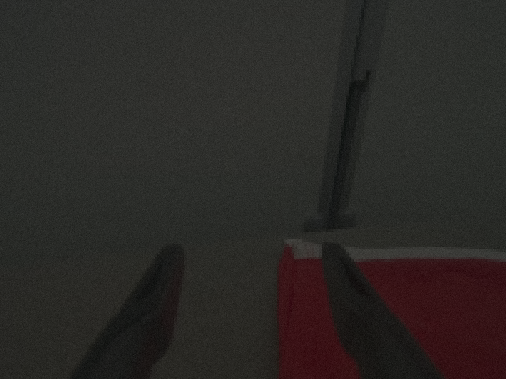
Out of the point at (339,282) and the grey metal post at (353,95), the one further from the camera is the grey metal post at (353,95).
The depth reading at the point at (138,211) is fifty-eight centimetres.
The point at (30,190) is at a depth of fifty-two centimetres.
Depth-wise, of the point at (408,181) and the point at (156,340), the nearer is the point at (156,340).
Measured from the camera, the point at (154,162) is fifty-six centimetres away.
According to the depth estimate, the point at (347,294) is eight centimetres from the camera.
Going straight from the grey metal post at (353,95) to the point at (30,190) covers fifty-five centimetres.
